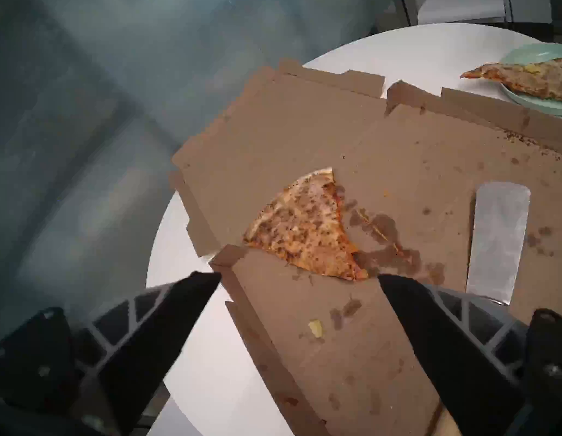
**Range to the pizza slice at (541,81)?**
284 millimeters

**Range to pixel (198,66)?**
770 millimeters

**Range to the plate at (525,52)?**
327 millimeters

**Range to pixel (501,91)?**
336 millimeters

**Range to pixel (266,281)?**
380 millimeters

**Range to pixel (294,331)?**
315 millimeters

